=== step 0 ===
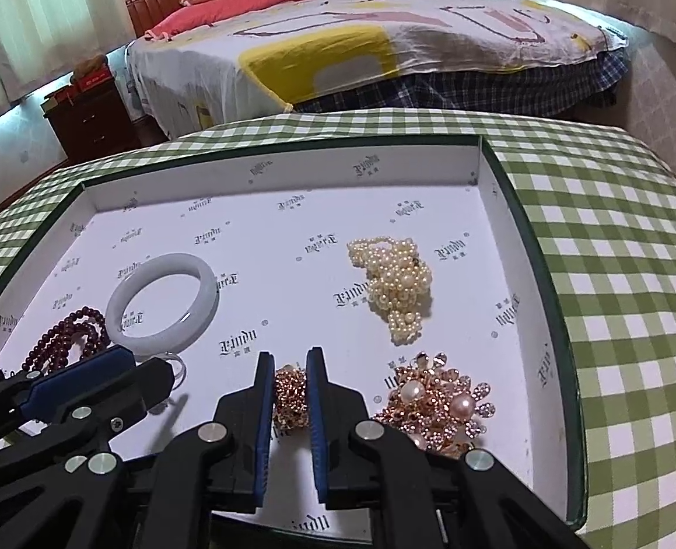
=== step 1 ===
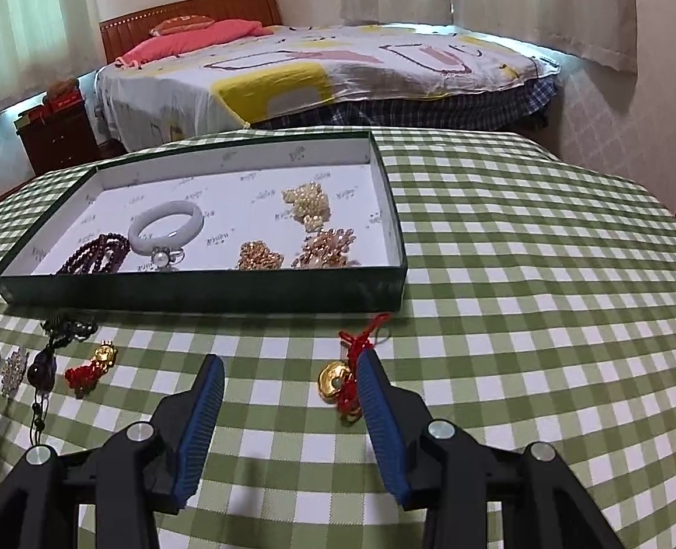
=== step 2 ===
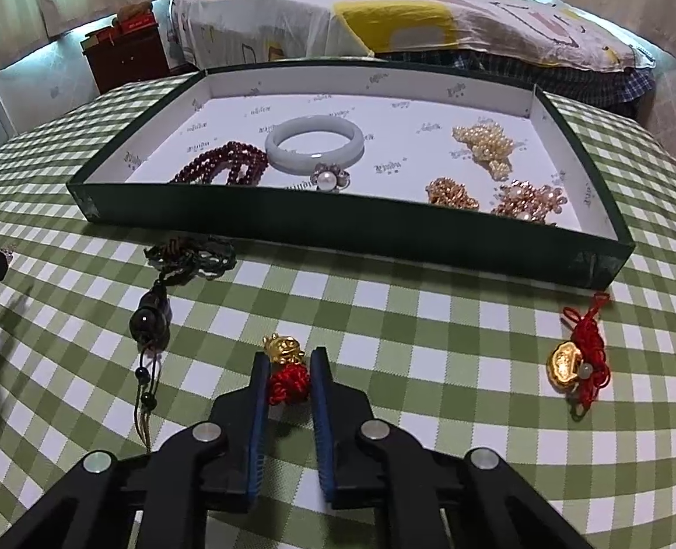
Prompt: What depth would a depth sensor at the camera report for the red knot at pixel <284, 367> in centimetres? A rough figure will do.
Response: I'd say 12 cm.

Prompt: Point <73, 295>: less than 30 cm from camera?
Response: yep

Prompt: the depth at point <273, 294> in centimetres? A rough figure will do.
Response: It's roughly 16 cm from the lens.

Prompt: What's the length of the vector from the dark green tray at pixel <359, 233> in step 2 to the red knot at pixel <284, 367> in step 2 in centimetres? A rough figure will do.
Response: Close to 7 cm.

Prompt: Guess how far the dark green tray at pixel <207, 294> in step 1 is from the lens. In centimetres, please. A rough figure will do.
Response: That's 20 cm.

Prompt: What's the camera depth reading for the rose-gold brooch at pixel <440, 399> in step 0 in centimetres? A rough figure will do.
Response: Maybe 12 cm.

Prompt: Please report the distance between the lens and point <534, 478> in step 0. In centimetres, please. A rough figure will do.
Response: Looks like 10 cm.

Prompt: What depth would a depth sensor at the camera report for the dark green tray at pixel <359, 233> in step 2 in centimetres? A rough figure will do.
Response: I'd estimate 17 cm.

